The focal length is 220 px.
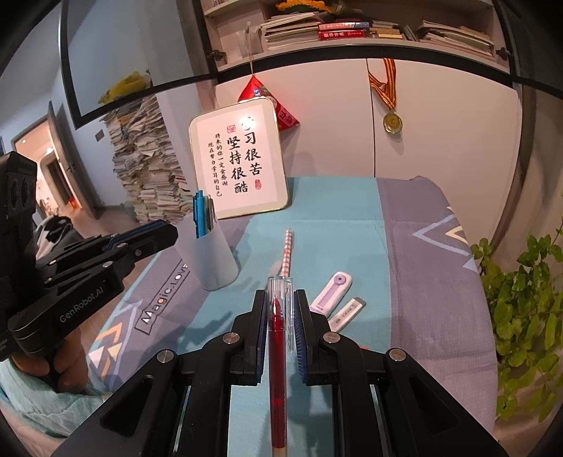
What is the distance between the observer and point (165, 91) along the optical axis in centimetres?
60.2

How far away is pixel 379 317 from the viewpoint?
0.734 ft

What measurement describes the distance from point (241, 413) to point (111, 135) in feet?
5.368

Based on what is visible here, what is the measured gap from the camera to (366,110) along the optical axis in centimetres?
51.0

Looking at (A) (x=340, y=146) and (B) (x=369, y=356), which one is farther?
(A) (x=340, y=146)

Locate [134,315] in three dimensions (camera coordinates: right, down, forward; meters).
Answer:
(-0.239, 0.124, 0.284)

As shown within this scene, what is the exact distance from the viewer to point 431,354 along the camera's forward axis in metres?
0.168

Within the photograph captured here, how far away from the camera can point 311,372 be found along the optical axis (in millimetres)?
66

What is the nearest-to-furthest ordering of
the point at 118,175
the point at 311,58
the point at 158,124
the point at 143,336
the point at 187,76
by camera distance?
the point at 143,336
the point at 311,58
the point at 187,76
the point at 158,124
the point at 118,175

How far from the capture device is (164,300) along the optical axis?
0.304m

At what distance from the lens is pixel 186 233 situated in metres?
0.295

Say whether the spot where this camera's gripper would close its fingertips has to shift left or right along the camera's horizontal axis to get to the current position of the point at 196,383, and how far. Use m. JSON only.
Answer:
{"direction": "left", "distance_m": 0.027}

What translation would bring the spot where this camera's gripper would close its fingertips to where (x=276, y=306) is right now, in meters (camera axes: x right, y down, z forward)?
(-0.003, -0.001, -0.016)

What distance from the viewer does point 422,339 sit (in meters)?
0.186

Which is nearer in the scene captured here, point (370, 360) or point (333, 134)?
point (370, 360)

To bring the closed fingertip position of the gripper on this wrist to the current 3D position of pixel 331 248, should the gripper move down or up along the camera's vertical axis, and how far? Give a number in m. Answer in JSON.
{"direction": "up", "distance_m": 0.024}

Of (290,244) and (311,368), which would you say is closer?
(311,368)

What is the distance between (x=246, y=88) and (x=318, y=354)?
68.5 cm

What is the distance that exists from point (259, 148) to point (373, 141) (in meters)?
0.380

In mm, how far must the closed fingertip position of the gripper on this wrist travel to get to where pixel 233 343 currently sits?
57

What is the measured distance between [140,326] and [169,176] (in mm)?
1011

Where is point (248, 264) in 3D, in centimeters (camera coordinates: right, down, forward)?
(-4.9, 3.8, 33.6)

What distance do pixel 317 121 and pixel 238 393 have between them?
683 millimetres

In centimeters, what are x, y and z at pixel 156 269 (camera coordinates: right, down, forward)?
(-23.8, 5.6, 36.8)

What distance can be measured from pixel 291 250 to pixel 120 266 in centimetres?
26.4

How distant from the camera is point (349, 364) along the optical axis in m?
0.064

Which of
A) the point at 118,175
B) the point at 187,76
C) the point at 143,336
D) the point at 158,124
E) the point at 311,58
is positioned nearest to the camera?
the point at 143,336
